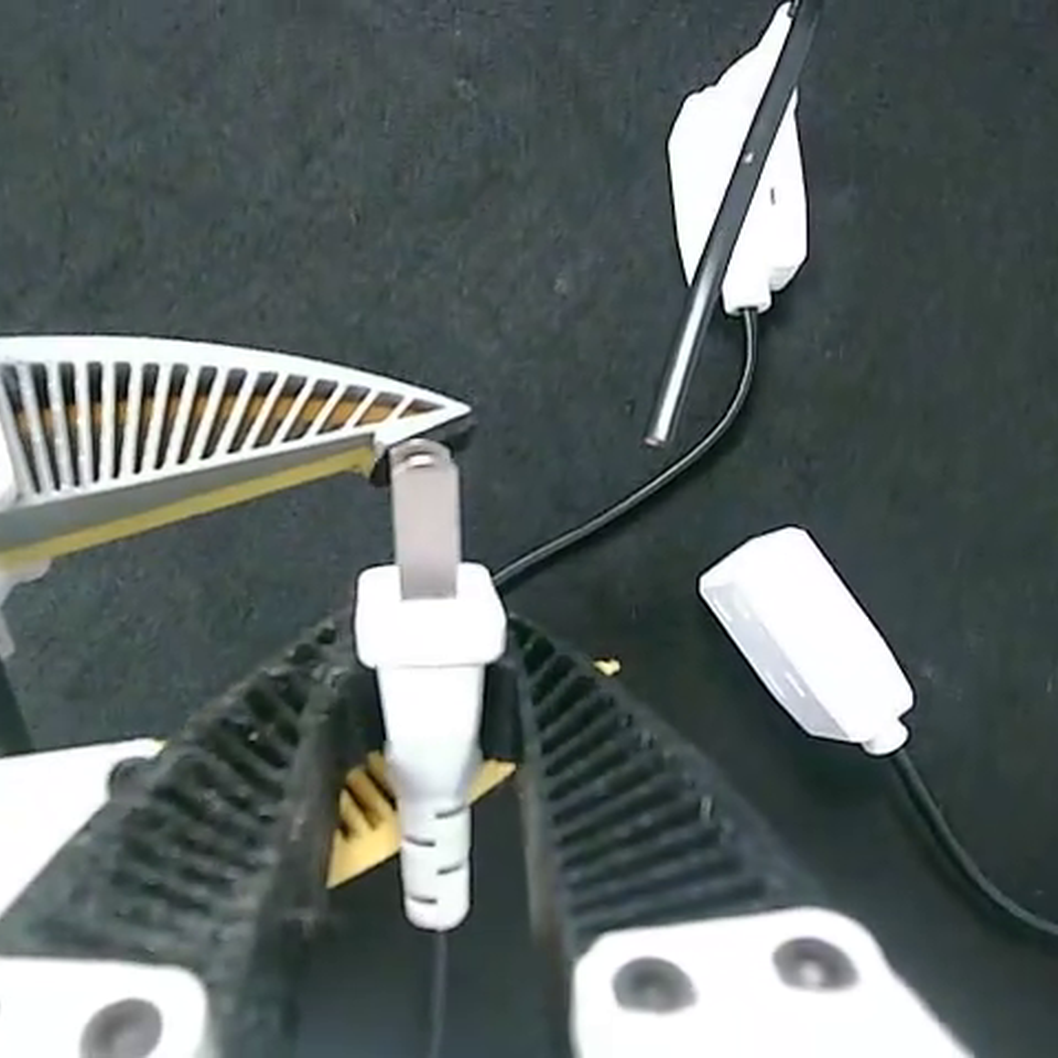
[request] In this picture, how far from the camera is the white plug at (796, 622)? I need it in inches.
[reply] Estimated at 8.7 in.
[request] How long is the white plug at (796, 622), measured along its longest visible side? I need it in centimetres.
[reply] Best guess, 5.5 cm.
